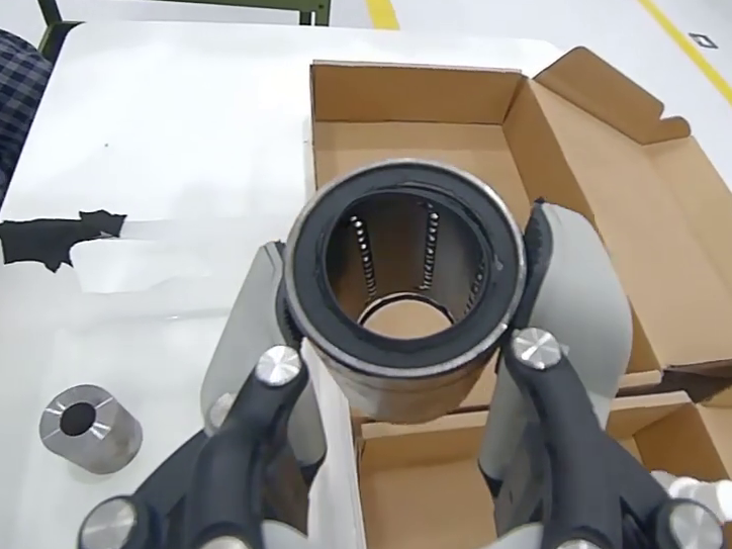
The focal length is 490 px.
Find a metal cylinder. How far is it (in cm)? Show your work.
Location: (88, 428)
Edges: (48, 403), (136, 453)
Size in the image = √((136 - 48)² + (453 - 403)²) = 101 px
Actual size ≈ 5.8 cm
Distance = focal length × actual size / size in the image = 490 × 5.8 / 101 = 28.1 cm
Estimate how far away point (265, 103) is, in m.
0.50
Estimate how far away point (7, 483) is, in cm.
27.4
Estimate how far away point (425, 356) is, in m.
0.10
